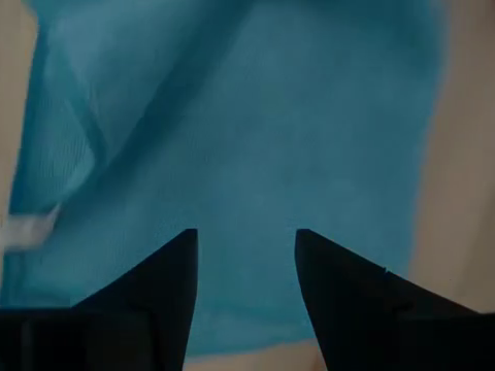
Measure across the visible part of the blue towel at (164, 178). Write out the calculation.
Real size: about 19.3 cm
Edge pixels: (15, 178), (419, 178)
Size in the image = 419 - 15 = 404 px
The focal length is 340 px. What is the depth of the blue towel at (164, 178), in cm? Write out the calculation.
Depth = focal length * real size / size in the image = 340 * 19.3 / 404 = 16.2 cm
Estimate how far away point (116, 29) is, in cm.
14.5
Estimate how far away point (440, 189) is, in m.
0.160
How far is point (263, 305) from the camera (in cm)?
16.7
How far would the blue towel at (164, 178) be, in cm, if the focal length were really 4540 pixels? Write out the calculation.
Depth = focal length * real size / size in the image = 4540 * 19.3 / 404 = 216.9 cm
